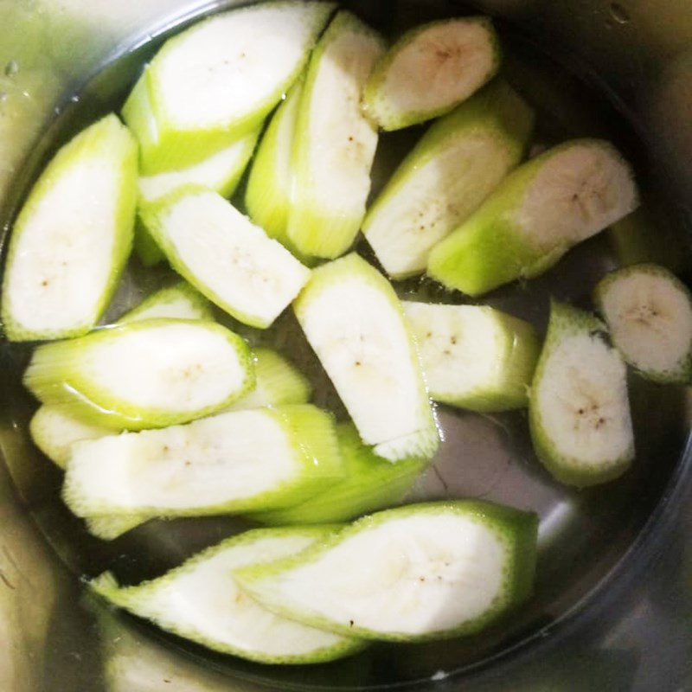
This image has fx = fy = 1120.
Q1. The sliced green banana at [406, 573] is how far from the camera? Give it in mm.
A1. 298 millimeters

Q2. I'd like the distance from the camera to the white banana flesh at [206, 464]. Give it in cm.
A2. 29.8 centimeters

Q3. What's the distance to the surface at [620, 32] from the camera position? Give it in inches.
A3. 12.8 inches

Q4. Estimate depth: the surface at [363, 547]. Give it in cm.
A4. 29.7 centimeters

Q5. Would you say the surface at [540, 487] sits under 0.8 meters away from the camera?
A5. yes

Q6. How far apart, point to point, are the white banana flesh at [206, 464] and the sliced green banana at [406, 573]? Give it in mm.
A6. 60 millimeters

